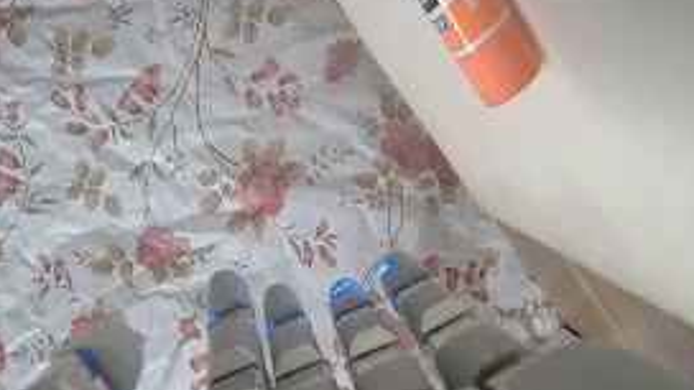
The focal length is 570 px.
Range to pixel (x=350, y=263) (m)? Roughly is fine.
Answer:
About 0.60 m.
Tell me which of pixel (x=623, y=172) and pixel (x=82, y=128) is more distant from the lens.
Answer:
Pixel (x=82, y=128).
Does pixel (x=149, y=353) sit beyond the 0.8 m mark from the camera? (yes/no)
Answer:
No.
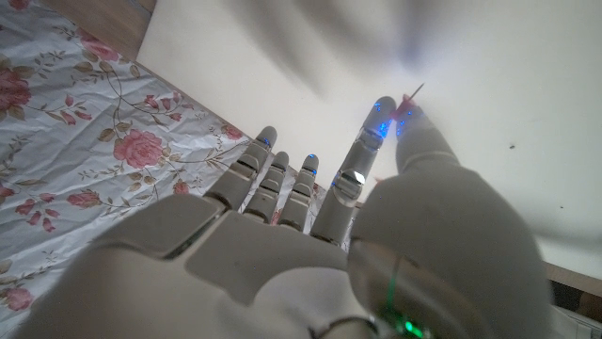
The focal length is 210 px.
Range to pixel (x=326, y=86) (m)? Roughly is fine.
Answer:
About 0.20 m.
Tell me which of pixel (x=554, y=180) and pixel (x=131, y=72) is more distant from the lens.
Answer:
Pixel (x=131, y=72).
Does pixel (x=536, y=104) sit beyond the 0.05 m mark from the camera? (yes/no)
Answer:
Yes.
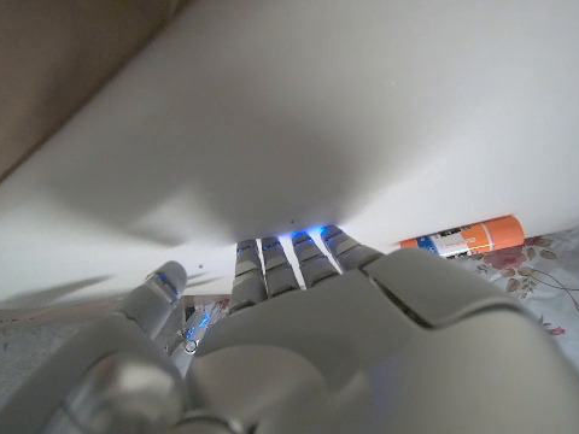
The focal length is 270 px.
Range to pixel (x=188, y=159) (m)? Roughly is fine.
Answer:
About 0.09 m.
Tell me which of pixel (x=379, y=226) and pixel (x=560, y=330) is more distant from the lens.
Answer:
Pixel (x=560, y=330).
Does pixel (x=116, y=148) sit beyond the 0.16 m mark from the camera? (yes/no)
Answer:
No.
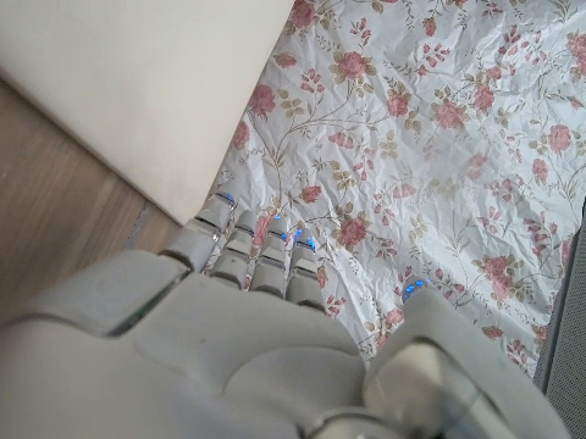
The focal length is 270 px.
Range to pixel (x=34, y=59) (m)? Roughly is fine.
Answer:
About 0.10 m.
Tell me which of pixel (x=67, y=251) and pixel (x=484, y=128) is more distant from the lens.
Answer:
Pixel (x=484, y=128).
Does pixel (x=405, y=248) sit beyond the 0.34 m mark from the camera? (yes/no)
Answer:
Yes.
